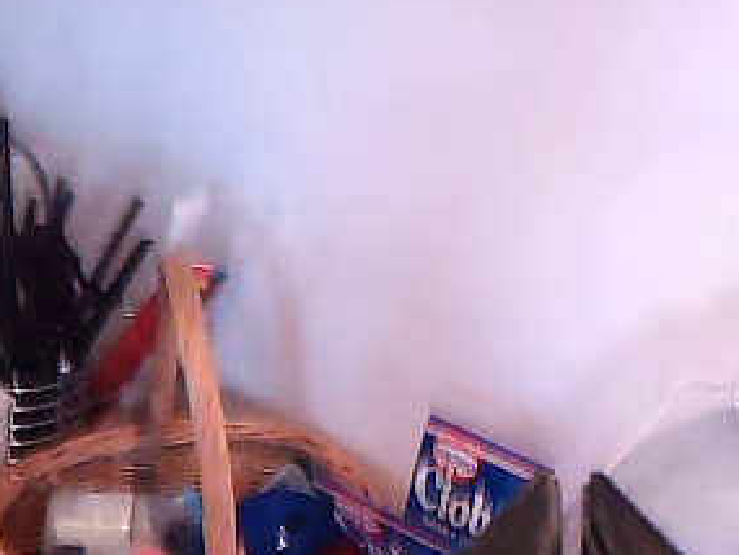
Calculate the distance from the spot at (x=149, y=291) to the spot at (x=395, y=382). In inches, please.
About 6.0 inches, straight-line.

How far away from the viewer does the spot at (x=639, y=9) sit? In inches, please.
Estimated at 21.1 inches.

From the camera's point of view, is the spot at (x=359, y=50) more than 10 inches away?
Yes

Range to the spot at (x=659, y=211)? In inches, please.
That's 21.7 inches.

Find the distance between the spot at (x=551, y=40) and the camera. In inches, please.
It's about 22.5 inches away.

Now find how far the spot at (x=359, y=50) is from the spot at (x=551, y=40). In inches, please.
Approximately 5.1 inches.

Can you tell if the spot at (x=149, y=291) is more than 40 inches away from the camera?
No

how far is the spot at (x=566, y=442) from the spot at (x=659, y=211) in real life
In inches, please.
It comes to 5.6 inches.

